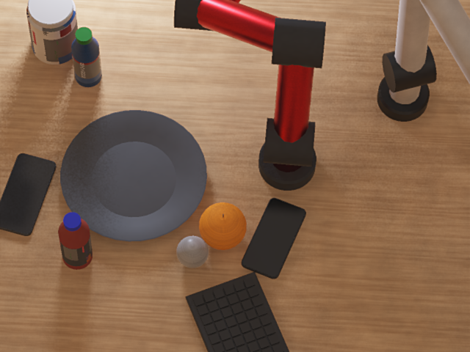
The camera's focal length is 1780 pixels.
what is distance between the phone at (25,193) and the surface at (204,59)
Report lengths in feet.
1.4 feet

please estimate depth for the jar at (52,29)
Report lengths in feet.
10.5 feet

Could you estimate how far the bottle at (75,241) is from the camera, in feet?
10.0 feet

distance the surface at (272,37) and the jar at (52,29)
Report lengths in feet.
1.4 feet

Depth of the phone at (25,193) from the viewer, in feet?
10.5 feet

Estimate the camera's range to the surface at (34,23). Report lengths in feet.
10.5 feet

